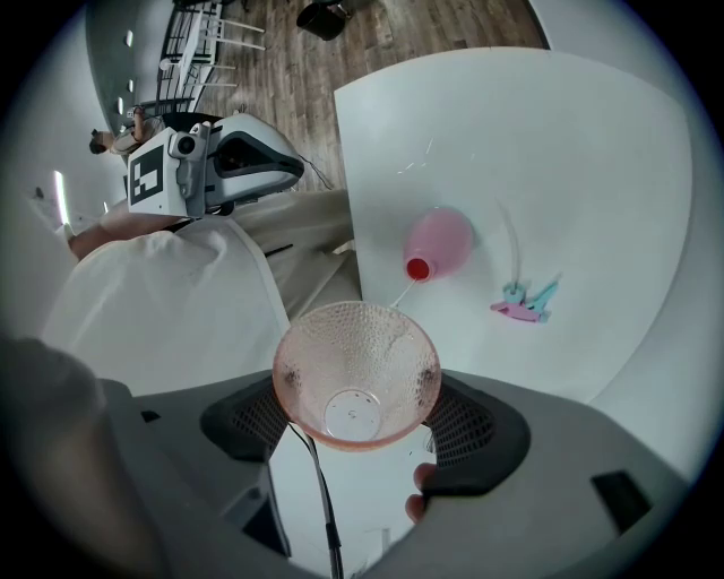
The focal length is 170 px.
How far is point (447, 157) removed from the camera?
19.3cm

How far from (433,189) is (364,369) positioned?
0.857 ft

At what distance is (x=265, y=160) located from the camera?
111 millimetres

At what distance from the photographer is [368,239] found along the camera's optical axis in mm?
337

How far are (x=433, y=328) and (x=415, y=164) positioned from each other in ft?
1.01

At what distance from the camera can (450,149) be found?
18.5 centimetres

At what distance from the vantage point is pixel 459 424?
0.05 metres

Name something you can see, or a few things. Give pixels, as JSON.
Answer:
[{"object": "pink container", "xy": [438, 243]}, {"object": "ribbed clear-pink cup", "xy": [355, 373]}]

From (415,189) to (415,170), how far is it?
3.0 centimetres

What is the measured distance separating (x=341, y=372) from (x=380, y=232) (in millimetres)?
274

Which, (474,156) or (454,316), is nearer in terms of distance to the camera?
(474,156)

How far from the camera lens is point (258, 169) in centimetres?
11.2

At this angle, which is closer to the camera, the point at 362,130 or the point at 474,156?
the point at 474,156

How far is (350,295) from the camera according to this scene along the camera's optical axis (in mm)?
419

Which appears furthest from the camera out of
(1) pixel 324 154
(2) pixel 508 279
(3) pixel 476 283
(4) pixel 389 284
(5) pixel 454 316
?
(1) pixel 324 154

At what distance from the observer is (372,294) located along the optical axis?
0.40 meters

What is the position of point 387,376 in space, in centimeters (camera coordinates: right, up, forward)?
(1.7, -5.1, 9.4)

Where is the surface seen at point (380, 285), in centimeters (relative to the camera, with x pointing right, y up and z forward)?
(4.8, 0.7, 37.4)
